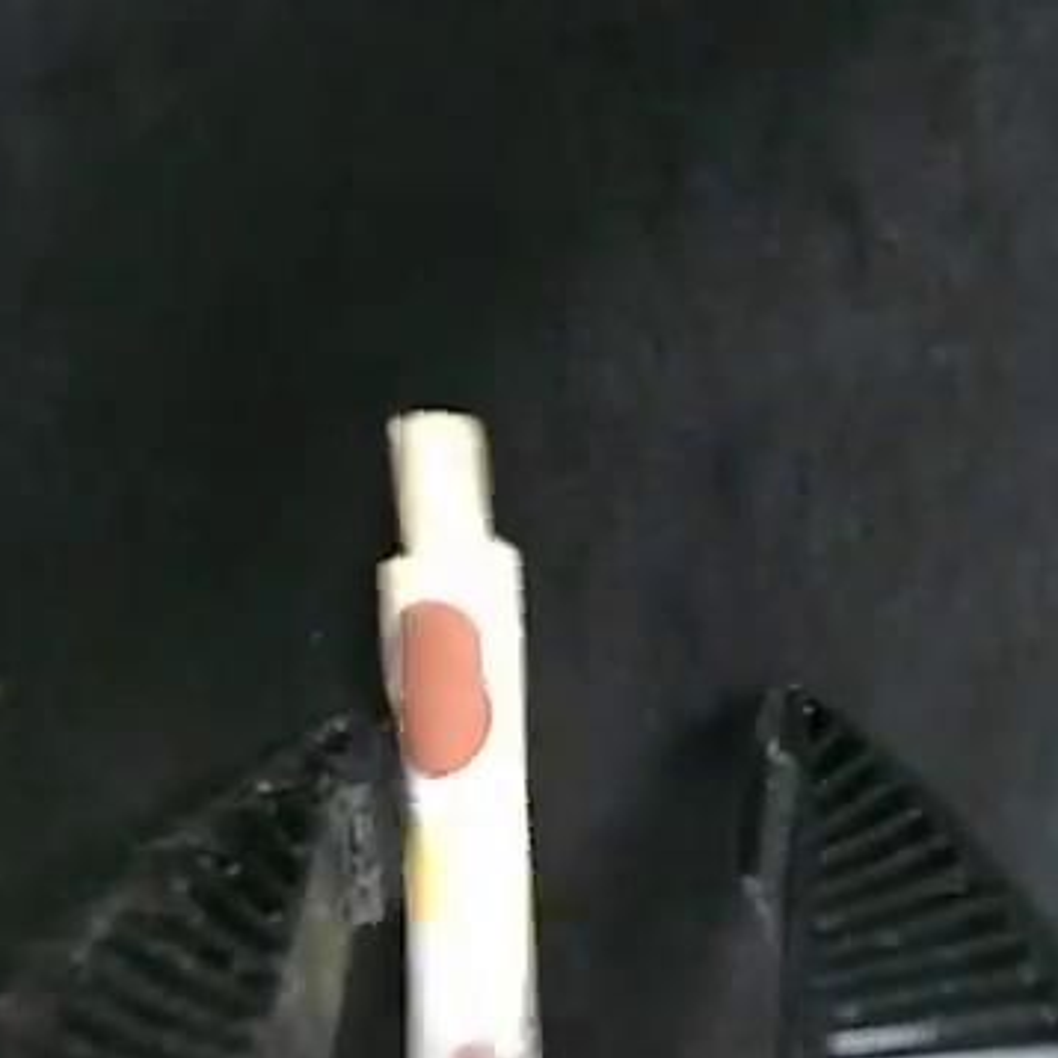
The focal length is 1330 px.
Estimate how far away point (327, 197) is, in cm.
12.3
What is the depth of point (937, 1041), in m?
0.092
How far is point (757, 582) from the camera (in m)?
0.142
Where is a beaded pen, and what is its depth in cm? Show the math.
Pixel: (451, 766)
Endpoints: (408, 858), (530, 854)
Apparent size = sqrt((530 - 408)**2 + (858 - 854)**2) = 122 px
Physical size ~ 1.2 cm
Distance from the camera = focal length * physical size / apparent size = 1330 * 1.2 / 122 = 13.1 cm
